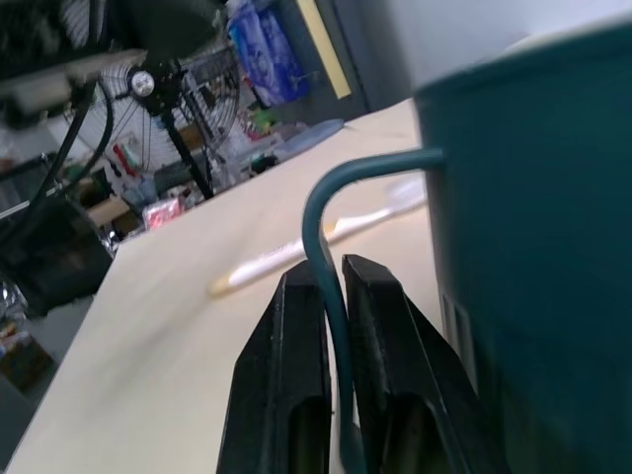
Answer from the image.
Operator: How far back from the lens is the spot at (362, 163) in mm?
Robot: 72 mm
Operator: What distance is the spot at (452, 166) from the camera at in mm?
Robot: 70 mm
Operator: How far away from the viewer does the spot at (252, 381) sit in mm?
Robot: 62 mm
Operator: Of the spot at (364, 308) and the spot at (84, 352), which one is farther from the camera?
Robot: the spot at (84, 352)
